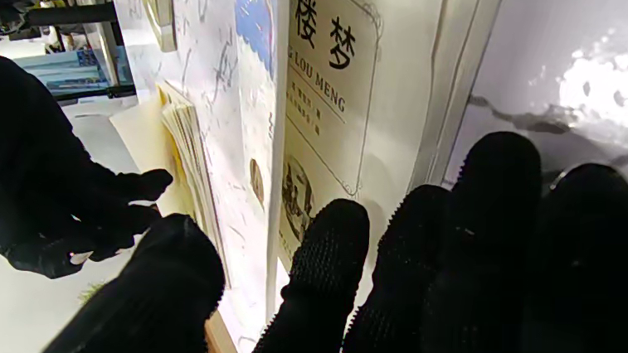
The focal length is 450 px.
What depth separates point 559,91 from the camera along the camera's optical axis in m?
0.089

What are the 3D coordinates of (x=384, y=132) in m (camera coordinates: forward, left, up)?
(0.136, -0.021, 0.013)

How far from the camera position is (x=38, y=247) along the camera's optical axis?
0.286 metres

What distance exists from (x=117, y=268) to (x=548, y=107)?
106.7 cm

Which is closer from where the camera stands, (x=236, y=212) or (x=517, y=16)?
(x=517, y=16)

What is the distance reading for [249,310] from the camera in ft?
1.411

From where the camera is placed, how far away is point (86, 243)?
0.301 metres

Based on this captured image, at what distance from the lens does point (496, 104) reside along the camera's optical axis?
10.4cm

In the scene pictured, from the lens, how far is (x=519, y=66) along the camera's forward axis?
3.79 inches

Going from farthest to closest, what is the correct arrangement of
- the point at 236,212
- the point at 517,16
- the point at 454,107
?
the point at 236,212, the point at 454,107, the point at 517,16

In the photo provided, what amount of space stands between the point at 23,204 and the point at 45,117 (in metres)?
0.060

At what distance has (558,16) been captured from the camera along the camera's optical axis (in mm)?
86

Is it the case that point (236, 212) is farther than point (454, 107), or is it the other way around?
point (236, 212)

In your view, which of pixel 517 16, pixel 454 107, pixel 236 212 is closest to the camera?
pixel 517 16

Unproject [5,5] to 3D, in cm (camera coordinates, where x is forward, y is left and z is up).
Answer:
(28.9, 17.6, 9.6)

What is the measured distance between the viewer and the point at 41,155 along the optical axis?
30.4 centimetres

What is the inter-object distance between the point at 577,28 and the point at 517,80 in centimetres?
1.6

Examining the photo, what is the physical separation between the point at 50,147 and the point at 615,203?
326 millimetres

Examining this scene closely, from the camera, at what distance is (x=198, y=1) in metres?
0.320

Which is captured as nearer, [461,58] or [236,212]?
[461,58]

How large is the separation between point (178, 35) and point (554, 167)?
366 mm

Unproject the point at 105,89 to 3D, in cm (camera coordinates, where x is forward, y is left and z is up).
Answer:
(165.9, 70.1, 28.8)
